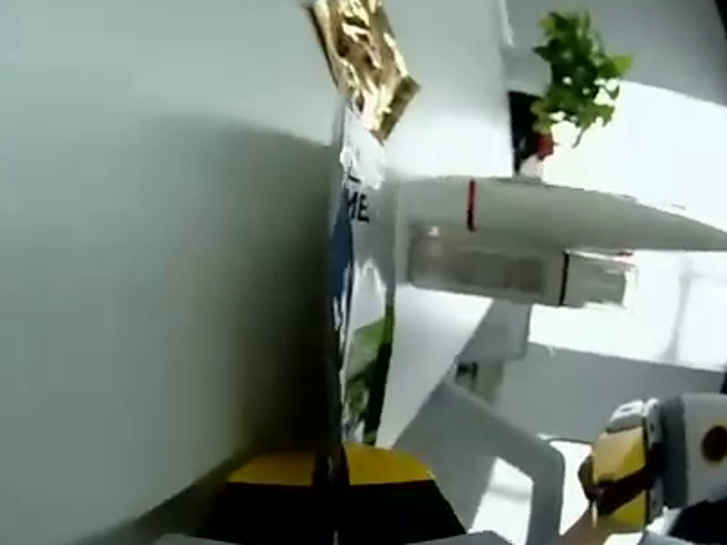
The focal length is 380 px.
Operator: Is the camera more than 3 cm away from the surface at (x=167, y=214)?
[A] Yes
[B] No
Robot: A
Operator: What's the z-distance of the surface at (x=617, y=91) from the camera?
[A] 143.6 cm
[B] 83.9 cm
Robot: B
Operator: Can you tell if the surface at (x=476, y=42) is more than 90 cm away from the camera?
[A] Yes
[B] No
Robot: B
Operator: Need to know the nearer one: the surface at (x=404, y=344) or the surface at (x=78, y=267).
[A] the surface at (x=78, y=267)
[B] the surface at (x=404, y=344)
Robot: A
